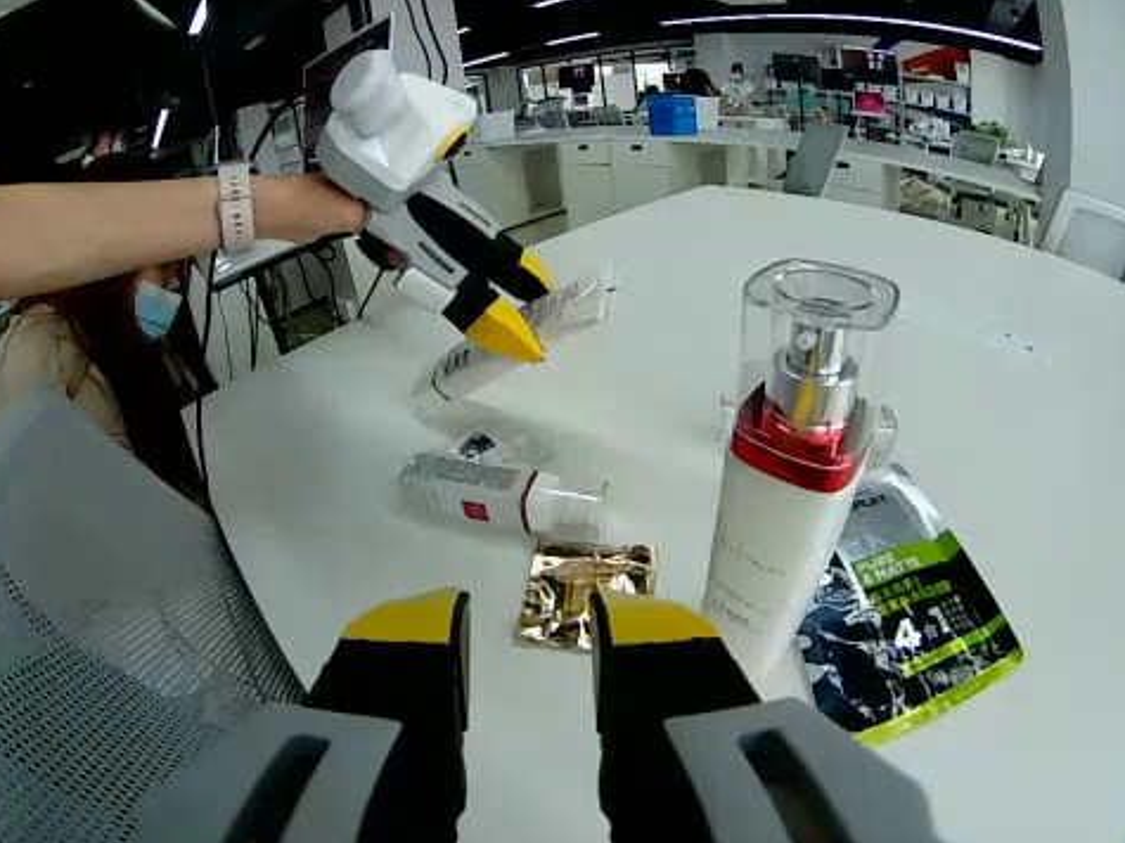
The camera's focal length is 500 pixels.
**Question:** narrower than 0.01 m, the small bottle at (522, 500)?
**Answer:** nope

